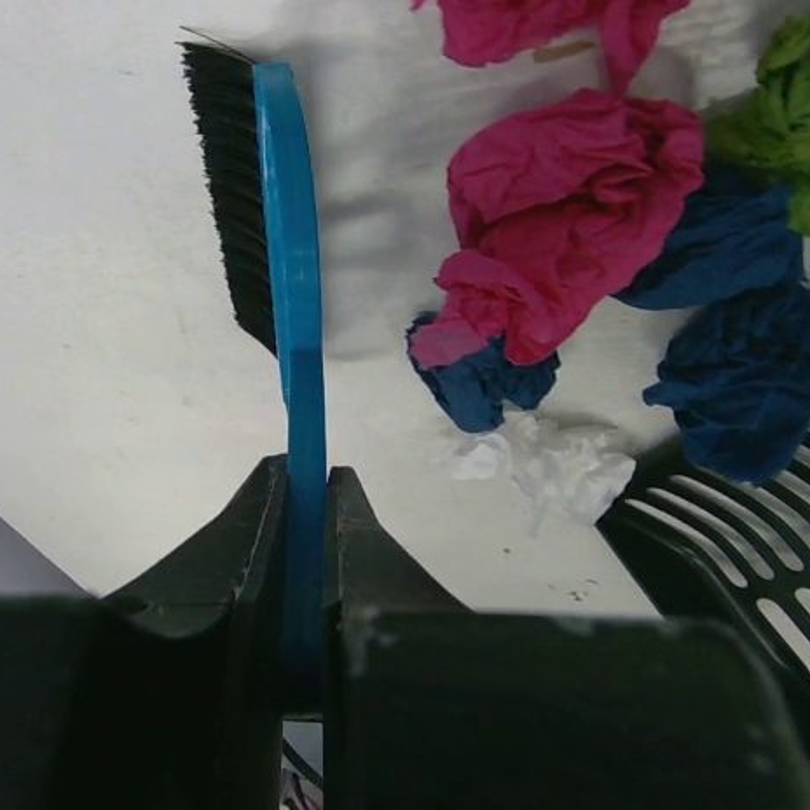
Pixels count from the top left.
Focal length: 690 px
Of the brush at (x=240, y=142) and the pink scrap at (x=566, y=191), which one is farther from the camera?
brush
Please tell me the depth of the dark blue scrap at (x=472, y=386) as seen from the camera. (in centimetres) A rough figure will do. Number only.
20
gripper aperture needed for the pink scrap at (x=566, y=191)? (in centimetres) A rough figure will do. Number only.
5
